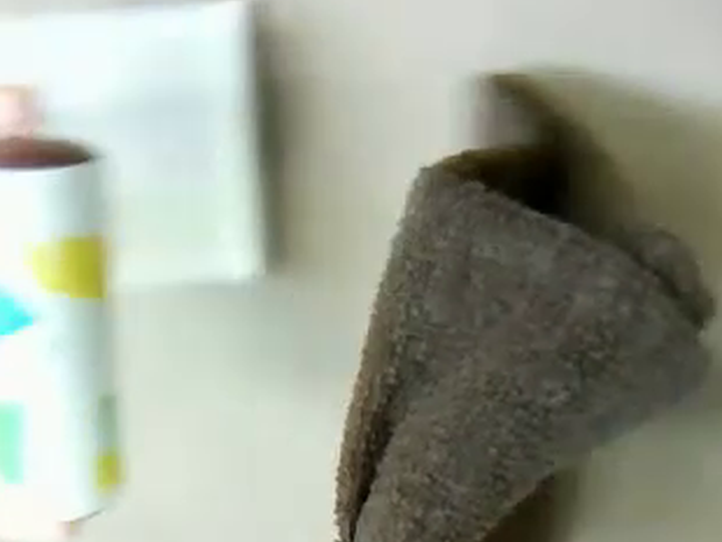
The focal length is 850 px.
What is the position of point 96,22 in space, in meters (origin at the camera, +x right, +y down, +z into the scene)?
(-0.089, -0.089, 0.280)

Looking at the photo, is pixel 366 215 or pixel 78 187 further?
pixel 366 215

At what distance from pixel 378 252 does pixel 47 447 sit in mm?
136

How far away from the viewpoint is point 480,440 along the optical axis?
0.130 metres

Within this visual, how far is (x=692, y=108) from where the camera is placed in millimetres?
206

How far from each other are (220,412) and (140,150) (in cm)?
13.5

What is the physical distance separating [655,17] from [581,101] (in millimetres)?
32

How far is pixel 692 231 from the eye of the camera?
21.2 cm

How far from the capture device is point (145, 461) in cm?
42.6

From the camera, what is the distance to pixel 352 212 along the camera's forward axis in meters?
0.292

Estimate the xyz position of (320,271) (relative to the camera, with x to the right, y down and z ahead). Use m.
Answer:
(-0.015, 0.000, 0.310)

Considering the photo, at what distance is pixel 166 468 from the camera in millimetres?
414

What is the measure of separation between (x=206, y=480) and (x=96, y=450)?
201 mm

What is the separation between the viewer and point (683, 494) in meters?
0.229

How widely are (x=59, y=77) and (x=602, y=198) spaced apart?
18.4 cm

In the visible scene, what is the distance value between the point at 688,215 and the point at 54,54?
0.689 feet

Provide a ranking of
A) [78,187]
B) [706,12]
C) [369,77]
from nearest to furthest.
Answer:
[78,187] → [706,12] → [369,77]

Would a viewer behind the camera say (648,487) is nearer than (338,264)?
Yes

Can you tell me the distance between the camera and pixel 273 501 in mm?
360

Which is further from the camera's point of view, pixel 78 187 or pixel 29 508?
pixel 29 508

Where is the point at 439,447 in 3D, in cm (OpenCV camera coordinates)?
(1.3, 2.7, 13.1)

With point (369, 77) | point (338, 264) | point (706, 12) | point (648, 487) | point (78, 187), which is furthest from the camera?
point (338, 264)

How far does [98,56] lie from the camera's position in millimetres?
282
